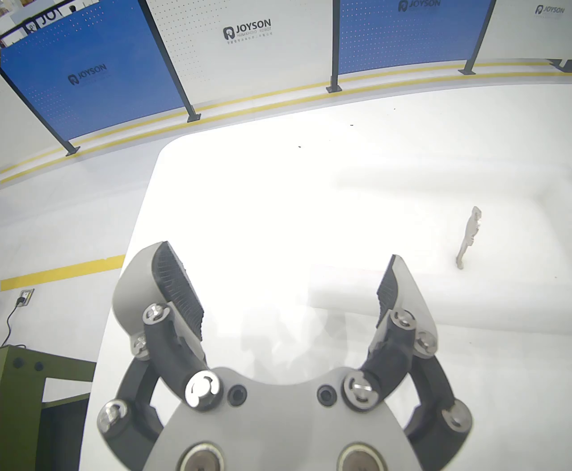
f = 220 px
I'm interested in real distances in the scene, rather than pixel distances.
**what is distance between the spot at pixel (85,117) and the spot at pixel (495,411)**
The vector from the spot at pixel (85,117) to the spot at pixel (495,411) has a length of 3.21 meters.

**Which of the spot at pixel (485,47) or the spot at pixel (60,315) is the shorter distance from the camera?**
Comparing the spot at pixel (485,47) and the spot at pixel (60,315), the smaller distance from the camera belongs to the spot at pixel (60,315).

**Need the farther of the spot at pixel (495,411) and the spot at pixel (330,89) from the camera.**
Of the two, the spot at pixel (495,411) and the spot at pixel (330,89), the farther is the spot at pixel (330,89).

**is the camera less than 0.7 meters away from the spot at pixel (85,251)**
No.

